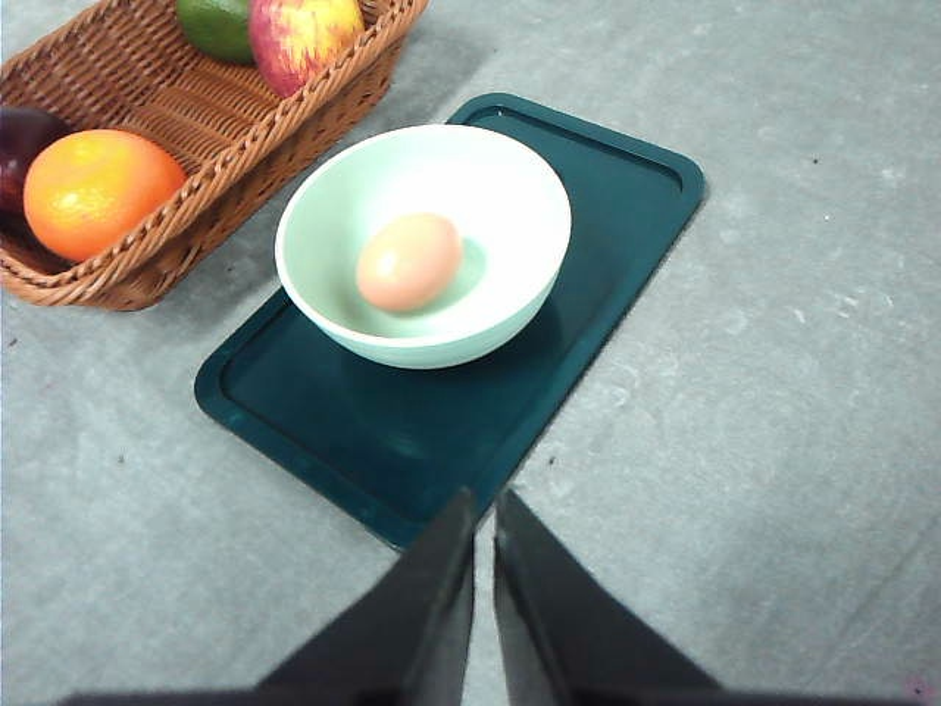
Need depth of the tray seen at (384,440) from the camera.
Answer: 31.1cm
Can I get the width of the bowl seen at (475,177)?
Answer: 13.0cm
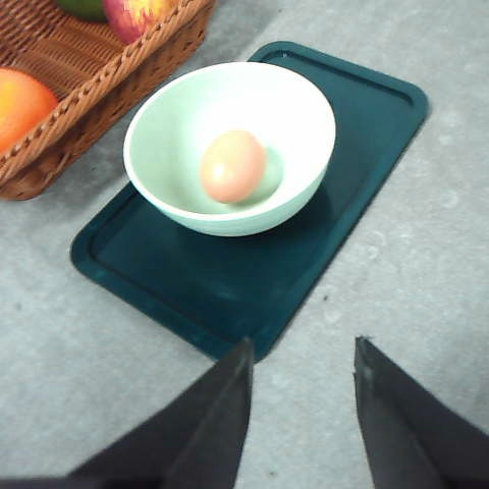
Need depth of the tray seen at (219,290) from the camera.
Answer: 30.4cm
